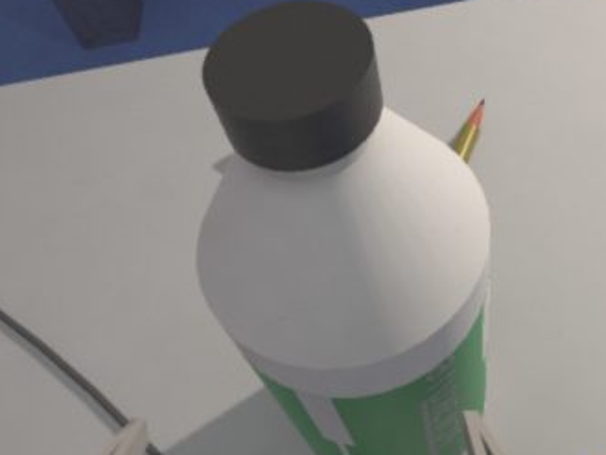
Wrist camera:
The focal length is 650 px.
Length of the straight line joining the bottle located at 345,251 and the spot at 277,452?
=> 15.2 centimetres
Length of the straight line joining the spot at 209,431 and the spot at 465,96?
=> 20.3 centimetres
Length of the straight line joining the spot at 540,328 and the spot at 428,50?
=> 17.4 centimetres
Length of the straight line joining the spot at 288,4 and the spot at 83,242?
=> 24.1 centimetres
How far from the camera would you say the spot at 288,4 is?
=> 11.9 centimetres
